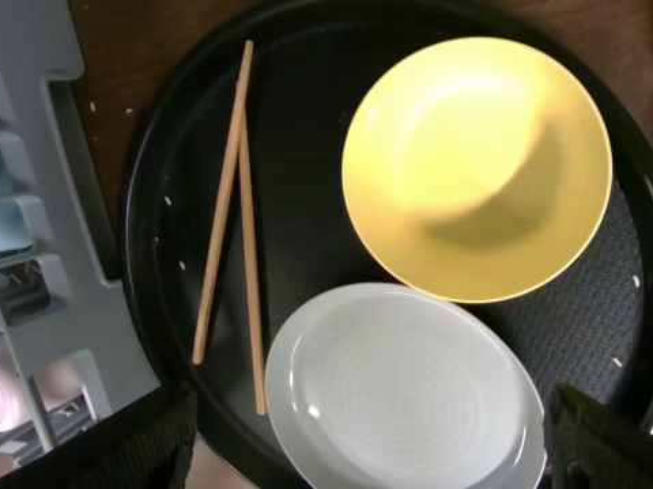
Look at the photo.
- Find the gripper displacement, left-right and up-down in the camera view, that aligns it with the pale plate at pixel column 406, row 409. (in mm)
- 25 mm to the right, 151 mm down
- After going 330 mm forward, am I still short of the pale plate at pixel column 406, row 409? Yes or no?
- no
